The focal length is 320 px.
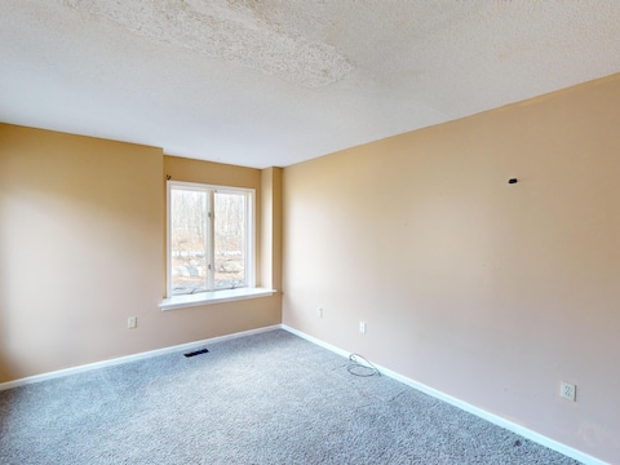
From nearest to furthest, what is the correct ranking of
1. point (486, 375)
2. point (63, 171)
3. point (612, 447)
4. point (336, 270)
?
point (612, 447) → point (486, 375) → point (63, 171) → point (336, 270)

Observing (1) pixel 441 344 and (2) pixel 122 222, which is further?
(2) pixel 122 222

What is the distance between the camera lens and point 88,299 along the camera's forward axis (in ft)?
10.4

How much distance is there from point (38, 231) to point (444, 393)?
397 cm

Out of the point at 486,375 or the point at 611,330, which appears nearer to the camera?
the point at 611,330

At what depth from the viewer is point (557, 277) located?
2226 mm

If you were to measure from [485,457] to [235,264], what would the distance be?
11.7ft

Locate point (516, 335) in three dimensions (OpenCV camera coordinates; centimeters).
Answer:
(149, 75, 241)

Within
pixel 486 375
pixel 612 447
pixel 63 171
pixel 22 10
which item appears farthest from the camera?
pixel 63 171

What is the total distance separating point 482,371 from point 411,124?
2.11 metres

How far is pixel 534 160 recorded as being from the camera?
2329 mm

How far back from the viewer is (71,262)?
3.08 meters

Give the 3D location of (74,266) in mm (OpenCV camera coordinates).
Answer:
(-2348, 340, 3093)

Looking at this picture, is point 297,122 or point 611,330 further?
point 297,122

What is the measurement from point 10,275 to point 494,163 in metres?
4.23

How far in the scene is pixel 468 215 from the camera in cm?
269

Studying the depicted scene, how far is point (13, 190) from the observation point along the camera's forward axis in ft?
9.18

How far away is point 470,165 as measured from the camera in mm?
2665

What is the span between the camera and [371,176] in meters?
3.46

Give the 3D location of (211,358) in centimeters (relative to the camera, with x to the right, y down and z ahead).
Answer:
(-112, 141, 357)

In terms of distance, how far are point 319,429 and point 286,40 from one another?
8.27 feet

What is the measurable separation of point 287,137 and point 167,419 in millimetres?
2672

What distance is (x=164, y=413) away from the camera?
2471mm
